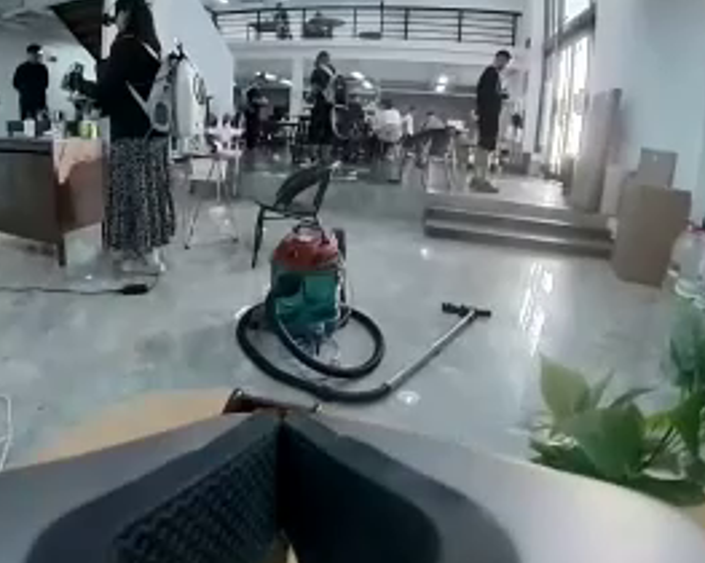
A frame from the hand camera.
> Pixel column 577, row 266 and pixel column 207, row 408: distance? (in m) Answer in JSON.
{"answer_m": 3.30}
> Need to know if pixel column 306, row 296 is further from the camera than pixel column 473, row 320. Answer in JSON.
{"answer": false}
> Depth estimate for pixel column 577, row 266, please. (in m) Answer in JSON.
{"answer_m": 3.17}
> Does pixel column 207, row 408 appear deeper in the image than pixel column 71, row 247? Answer in JSON.
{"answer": false}
